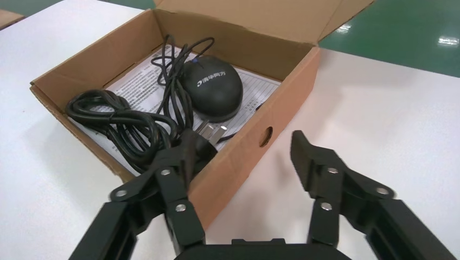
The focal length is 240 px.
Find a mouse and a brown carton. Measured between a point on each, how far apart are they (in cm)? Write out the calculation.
Mouse: pixel (210, 79), depth: about 23.7 cm
Brown carton: pixel (267, 33), depth: about 25.0 cm
Gap across the image: about 7.9 cm
Depth gap = 25.0 - 23.7 = 1.3 cm
Straight-line distance = sqrt(gap across the image^2 + depth gap^2) = sqrt(7.9^2 + 1.3^2) = 8.0 cm
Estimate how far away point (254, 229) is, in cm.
18.9
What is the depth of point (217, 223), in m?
0.20
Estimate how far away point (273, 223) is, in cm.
18.9
